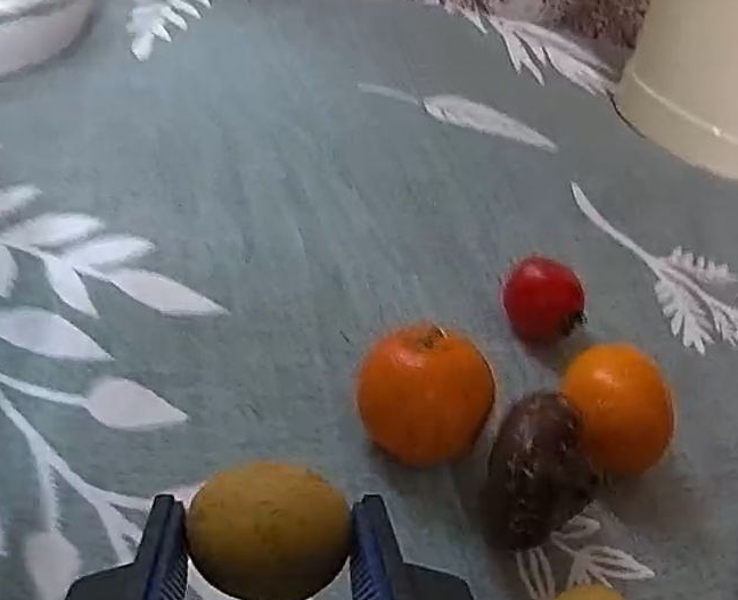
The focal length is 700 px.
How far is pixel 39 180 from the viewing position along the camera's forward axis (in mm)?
265

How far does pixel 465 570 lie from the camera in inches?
6.81

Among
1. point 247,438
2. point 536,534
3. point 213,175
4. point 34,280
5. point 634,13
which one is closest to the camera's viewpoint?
point 536,534

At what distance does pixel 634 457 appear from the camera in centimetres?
19.5

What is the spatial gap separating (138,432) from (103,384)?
22mm

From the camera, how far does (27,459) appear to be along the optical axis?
0.17 meters

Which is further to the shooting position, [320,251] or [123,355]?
[320,251]

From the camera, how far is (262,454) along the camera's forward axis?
0.19m

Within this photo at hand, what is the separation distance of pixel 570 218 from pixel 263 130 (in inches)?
5.90

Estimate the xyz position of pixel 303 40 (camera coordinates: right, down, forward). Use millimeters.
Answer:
(-38, -167, 429)

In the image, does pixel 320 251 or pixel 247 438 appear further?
pixel 320 251

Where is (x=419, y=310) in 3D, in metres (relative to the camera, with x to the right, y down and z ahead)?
(0.018, 0.004, 0.250)

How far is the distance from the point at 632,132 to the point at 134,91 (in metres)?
0.31

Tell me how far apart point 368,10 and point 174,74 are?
0.19 m

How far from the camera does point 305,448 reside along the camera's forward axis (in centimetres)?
19.3

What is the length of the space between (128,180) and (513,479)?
199 mm

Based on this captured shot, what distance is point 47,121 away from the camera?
305mm

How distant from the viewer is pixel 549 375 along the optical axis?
0.24 metres

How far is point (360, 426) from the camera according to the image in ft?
0.67

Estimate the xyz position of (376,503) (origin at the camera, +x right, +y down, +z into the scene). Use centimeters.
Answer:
(0.2, 3.5, 11.7)

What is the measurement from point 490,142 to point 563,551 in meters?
0.23

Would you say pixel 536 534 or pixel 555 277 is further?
pixel 555 277

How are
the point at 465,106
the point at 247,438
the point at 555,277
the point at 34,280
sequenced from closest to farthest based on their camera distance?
1. the point at 247,438
2. the point at 34,280
3. the point at 555,277
4. the point at 465,106
